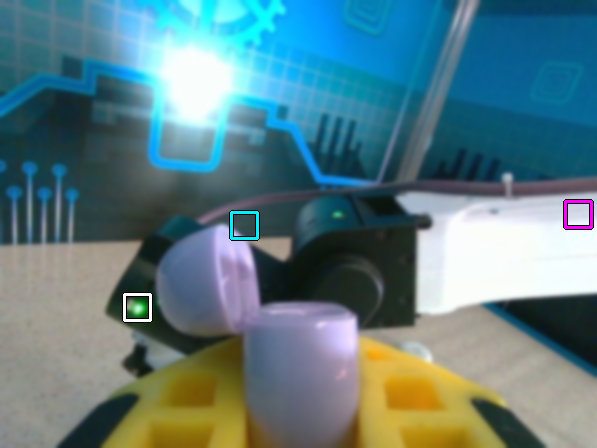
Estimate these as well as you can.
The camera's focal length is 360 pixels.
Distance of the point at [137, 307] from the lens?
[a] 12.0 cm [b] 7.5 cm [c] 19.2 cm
[c]
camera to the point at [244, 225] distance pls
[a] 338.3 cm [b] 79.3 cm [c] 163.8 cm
[b]
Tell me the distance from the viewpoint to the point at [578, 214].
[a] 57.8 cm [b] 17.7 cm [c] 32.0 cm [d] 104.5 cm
[b]
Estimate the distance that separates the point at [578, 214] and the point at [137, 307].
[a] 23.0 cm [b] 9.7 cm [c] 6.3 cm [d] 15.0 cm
[a]
